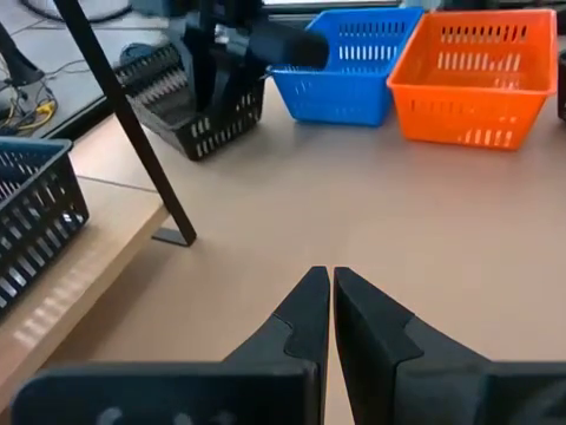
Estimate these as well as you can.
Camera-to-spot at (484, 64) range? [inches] 14in, roughly.
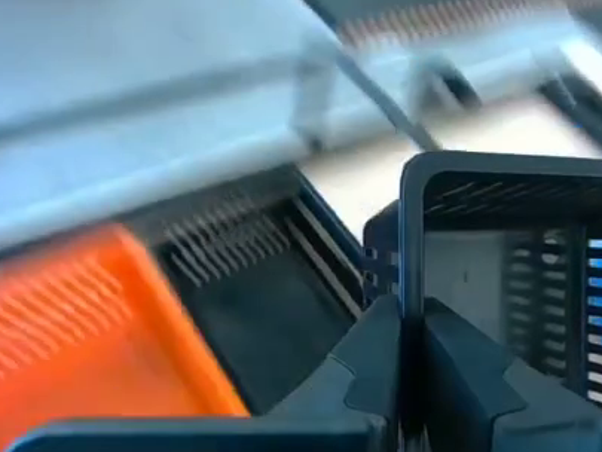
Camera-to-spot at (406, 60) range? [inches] 23in, roughly.
